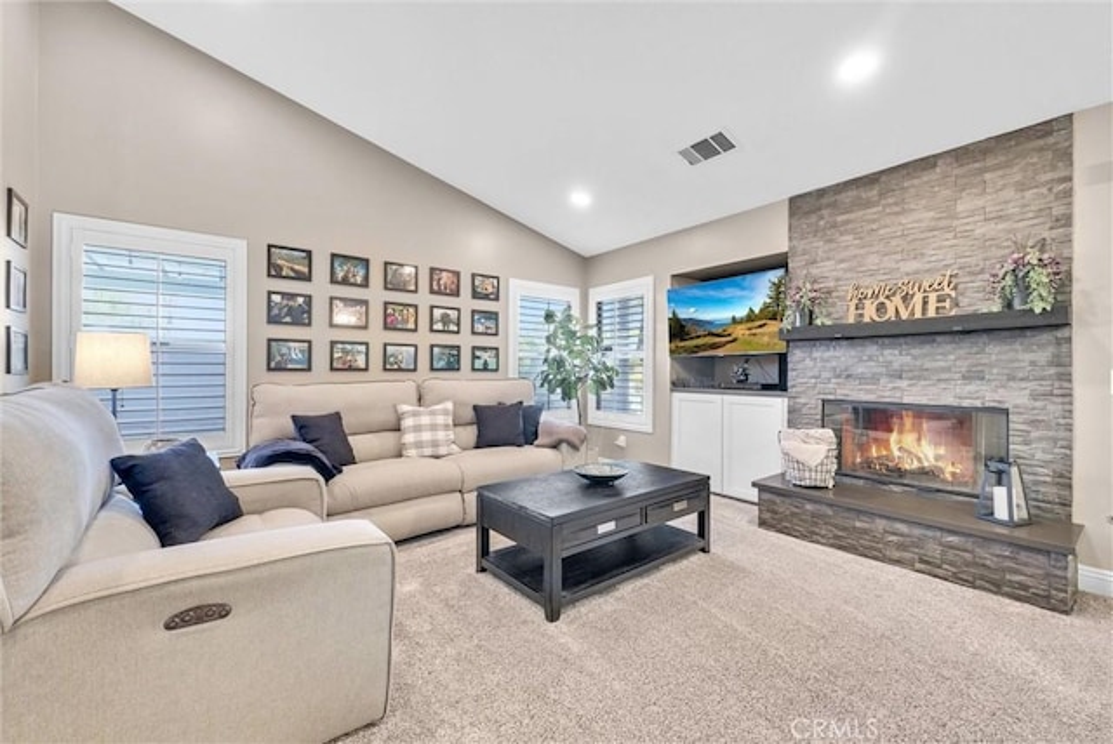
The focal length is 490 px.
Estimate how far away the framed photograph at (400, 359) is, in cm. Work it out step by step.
Endpoints: (382, 358), (417, 358)
Real size ≈ 31.4 cm
Apparent size = 417 − 382 = 35 px
Distance = focal length × real size / apparent size = 490 × 31.4 / 35 = 439.6 cm
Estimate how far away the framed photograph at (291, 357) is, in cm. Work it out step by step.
Endpoints: (266, 355), (311, 355)
Real size ≈ 35.6 cm
Apparent size = 311 − 266 = 45 px
Distance = focal length × real size / apparent size = 490 × 35.6 / 45 = 387.6 cm
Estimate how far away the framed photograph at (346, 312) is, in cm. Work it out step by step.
Endpoints: (329, 312), (368, 312)
Real size ≈ 32.9 cm
Apparent size = 368 − 329 = 39 px
Distance = focal length × real size / apparent size = 490 × 32.9 / 39 = 413.4 cm
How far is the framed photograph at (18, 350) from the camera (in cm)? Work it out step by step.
Endpoints: (17, 328), (16, 375)
Real size ≈ 24.9 cm
Apparent size = √((17 − 16)² + (375 − 328)²) = 47 px
Distance = focal length × real size / apparent size = 490 × 24.9 / 47 = 259.6 cm
